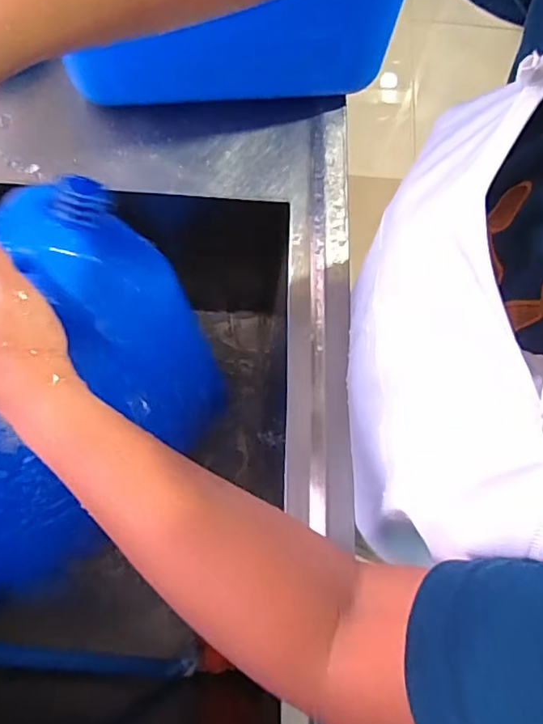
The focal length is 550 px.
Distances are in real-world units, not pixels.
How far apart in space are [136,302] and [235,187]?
0.208 meters

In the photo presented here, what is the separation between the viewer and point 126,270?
0.395 meters

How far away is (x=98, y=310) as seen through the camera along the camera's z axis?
38.6 centimetres

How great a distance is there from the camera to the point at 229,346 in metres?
0.881

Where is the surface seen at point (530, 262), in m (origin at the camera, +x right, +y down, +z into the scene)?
(0.108, -0.045, 0.232)

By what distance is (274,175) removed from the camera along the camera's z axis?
1.828ft

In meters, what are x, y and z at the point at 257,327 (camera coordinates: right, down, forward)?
(-0.026, -0.066, 0.893)

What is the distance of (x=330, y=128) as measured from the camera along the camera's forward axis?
1.878 ft

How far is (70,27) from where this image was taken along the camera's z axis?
0.288 m

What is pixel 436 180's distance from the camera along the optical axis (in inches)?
10.92

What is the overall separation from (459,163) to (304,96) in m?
0.353

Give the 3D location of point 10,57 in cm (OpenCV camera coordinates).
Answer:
(-14.3, -16.9, 28.3)

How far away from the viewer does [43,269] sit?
0.364m

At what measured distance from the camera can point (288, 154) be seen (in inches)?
22.23
